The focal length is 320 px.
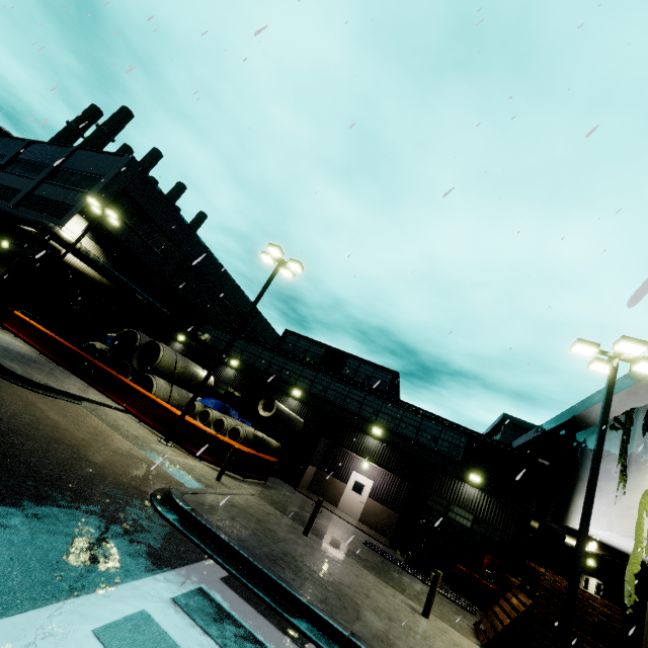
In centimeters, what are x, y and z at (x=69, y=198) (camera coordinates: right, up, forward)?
(-1951, 958, 2483)

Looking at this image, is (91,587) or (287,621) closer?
(91,587)

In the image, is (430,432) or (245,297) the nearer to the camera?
(430,432)

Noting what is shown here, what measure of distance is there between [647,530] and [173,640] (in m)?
14.1

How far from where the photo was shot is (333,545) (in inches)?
476

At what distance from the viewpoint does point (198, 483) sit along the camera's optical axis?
10.7 metres

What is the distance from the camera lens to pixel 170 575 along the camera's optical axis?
5.38m

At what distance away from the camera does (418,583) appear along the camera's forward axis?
13258 mm

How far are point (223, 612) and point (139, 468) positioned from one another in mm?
5784

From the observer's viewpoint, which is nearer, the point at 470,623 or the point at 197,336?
the point at 470,623

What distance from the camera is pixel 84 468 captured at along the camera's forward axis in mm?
7590

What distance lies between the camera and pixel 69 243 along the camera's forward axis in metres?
22.2

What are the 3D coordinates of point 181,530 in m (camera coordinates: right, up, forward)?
(-3.08, -4.45, 7.00)

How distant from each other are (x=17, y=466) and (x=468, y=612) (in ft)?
53.1

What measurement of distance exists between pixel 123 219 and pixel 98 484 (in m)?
25.2

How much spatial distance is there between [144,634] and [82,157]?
34971mm

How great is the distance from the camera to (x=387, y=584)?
1083 cm

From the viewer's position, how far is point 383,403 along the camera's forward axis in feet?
70.5

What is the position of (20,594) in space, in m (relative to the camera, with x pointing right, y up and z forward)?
(-3.39, -3.03, 3.62)

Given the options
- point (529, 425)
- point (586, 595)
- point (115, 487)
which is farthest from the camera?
point (529, 425)

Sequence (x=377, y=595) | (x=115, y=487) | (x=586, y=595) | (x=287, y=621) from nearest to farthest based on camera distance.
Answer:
(x=287, y=621), (x=115, y=487), (x=377, y=595), (x=586, y=595)

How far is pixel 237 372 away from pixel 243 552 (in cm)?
1890

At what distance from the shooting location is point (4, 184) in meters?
28.8
